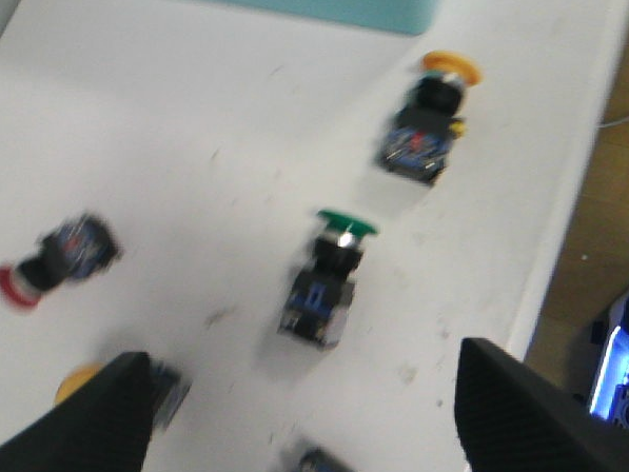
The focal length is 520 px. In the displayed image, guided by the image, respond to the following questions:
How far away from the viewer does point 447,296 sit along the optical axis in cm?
30.4

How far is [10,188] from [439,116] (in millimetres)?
326

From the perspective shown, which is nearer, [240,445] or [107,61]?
[240,445]

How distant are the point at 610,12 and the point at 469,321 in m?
0.21

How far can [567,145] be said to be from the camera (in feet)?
1.00

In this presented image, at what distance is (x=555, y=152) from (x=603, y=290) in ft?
2.89

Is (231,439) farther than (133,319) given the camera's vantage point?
No

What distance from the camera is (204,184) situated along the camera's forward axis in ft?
1.19

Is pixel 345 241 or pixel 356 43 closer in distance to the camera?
pixel 345 241

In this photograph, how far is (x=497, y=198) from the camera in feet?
1.01

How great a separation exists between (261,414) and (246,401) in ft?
0.04

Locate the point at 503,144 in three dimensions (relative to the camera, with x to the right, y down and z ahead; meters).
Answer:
(0.115, -0.056, 0.314)

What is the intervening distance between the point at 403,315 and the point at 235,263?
11.4 cm

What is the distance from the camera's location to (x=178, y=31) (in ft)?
1.30

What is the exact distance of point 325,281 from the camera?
284 millimetres

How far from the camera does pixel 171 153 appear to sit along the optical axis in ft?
1.23

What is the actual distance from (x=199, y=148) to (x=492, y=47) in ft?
0.69

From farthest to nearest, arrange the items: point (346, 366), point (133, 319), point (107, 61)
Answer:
point (107, 61)
point (133, 319)
point (346, 366)

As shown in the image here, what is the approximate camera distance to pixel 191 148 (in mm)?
371

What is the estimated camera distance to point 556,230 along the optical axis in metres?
0.30

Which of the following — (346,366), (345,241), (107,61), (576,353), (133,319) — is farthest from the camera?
(576,353)

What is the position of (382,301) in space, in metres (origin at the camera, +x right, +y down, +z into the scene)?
(0.041, 0.040, 0.313)

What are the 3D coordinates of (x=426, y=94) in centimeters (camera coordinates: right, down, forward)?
(6.6, -8.4, 30.4)
